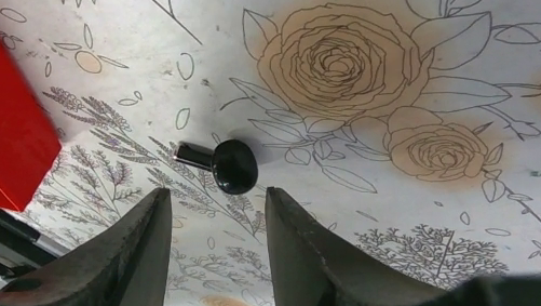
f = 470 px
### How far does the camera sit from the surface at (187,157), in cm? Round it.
16

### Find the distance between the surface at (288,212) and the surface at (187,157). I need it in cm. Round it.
6

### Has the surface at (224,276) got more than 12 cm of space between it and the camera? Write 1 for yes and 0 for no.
1

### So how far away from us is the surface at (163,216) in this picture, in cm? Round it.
12

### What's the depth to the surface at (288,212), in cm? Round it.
12

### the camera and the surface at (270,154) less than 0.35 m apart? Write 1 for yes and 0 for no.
1

